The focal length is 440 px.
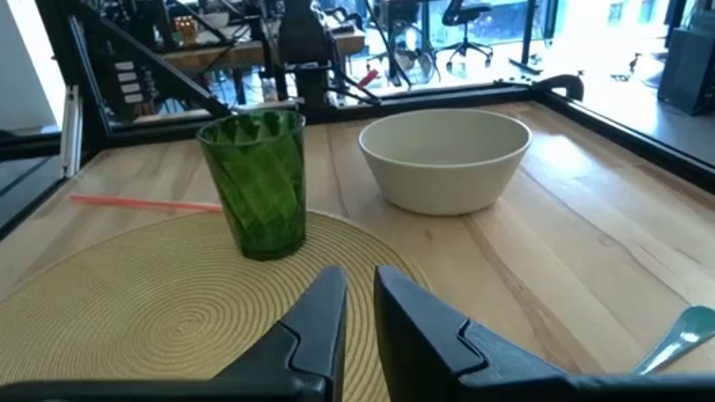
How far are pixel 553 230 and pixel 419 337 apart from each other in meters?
0.366

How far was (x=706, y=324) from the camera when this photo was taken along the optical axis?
29.4 cm

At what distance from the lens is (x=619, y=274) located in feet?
1.129

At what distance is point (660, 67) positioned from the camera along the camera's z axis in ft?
11.930

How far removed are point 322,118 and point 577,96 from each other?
40.2 cm

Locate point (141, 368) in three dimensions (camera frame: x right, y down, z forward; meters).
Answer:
(-0.143, 0.111, 0.278)

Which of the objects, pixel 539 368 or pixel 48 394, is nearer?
pixel 48 394

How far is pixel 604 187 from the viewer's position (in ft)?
1.527

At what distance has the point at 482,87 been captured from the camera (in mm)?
780

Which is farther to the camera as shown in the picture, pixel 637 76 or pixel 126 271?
pixel 637 76

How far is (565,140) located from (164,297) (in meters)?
0.512

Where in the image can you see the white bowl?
(444, 156)

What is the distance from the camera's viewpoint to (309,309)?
0.259 feet

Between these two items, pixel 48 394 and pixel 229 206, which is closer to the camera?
pixel 48 394

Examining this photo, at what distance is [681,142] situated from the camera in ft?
8.669

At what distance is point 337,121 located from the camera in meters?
0.725

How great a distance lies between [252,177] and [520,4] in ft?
13.850

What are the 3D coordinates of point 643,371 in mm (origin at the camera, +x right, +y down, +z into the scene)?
(166, 100, 264)
